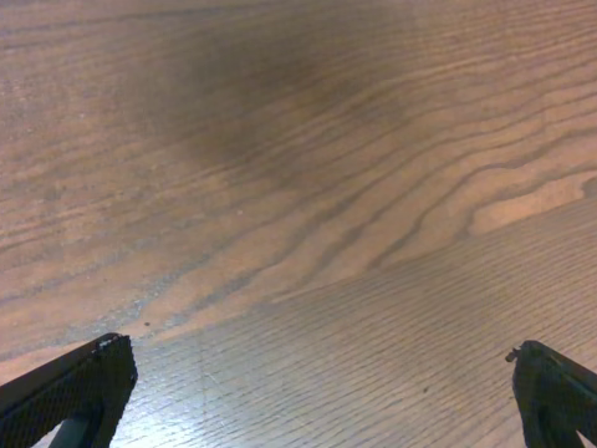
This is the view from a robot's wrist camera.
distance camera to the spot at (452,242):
274mm.
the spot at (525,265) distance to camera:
281mm.
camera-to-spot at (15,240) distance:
237mm.
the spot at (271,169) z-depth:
261mm.
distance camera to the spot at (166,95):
255mm.
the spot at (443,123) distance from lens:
281mm.
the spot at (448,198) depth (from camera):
277mm.
